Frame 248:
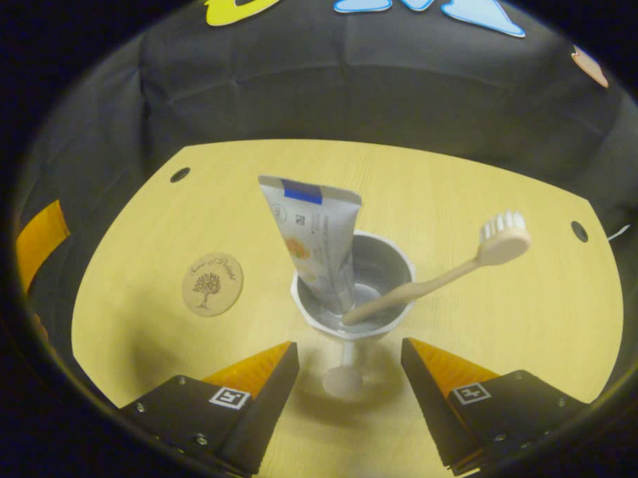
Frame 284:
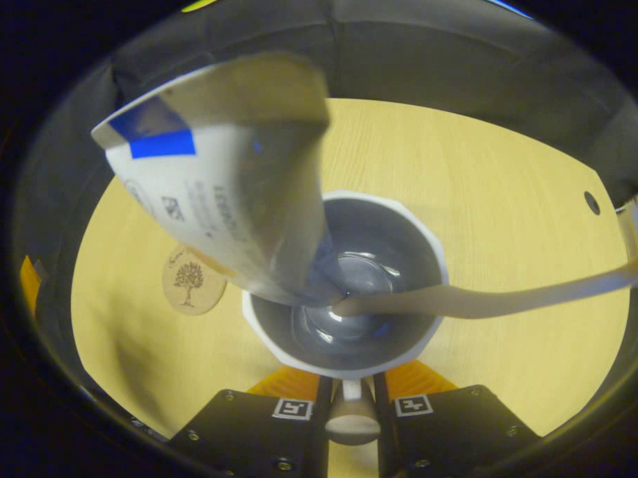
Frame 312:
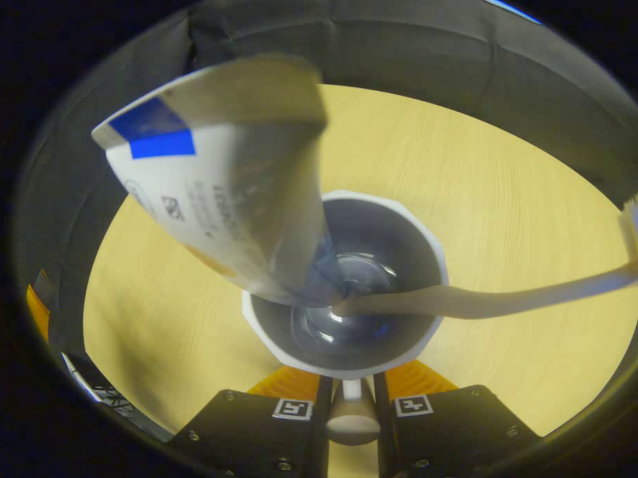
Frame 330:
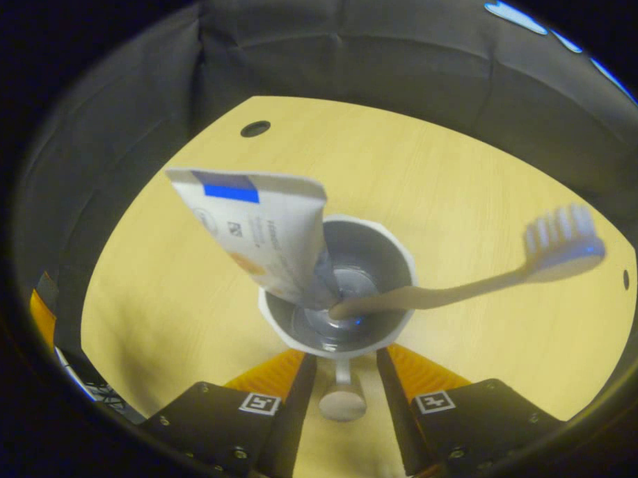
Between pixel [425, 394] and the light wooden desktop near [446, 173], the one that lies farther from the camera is the light wooden desktop near [446, 173].
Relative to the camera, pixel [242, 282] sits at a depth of 8.9 inches.
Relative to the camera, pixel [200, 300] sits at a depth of 8.9 inches.
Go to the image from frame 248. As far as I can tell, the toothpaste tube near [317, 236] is 3.7 inches from the camera.
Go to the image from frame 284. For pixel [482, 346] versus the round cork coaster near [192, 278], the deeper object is the round cork coaster near [192, 278].
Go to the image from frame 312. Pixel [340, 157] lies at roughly 8.5 inches from the camera.
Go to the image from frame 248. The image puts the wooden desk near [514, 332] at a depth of 6.1 inches.
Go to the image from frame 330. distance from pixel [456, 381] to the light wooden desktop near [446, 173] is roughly 11.6 inches
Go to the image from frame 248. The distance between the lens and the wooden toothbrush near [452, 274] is 3.0 inches.
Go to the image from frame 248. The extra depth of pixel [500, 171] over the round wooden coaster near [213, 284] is 3.1 inches.
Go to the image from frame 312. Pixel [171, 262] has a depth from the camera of 8.1 inches.
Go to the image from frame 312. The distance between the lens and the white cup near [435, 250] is 3.4 inches.
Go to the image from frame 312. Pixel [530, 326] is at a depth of 4.8 inches.
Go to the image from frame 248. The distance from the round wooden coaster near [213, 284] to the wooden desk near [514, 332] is 14.1 inches.
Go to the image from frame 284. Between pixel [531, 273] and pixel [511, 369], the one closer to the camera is pixel [511, 369].
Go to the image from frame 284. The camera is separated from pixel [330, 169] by 9.6 inches.
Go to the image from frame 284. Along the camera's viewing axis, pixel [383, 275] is 5.5 inches out.
